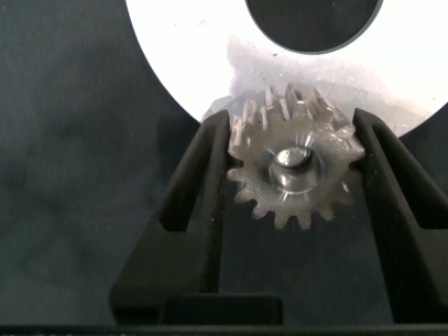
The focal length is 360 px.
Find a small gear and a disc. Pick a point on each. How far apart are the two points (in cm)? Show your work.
Small gear: pixel (294, 143), depth ≈ 10.3 cm
Disc: pixel (395, 75), depth ≈ 13.4 cm
Difference across the image ≈ 4.9 cm
Depth difference = 13.4 − 10.3 = 3.1 cm
Total distance = √(difference across the image² + depth difference²) = √(4.9² + 3.1²) = 5.8 cm
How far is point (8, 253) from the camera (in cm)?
18.6
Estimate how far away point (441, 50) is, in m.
0.13
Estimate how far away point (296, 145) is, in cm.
10.4
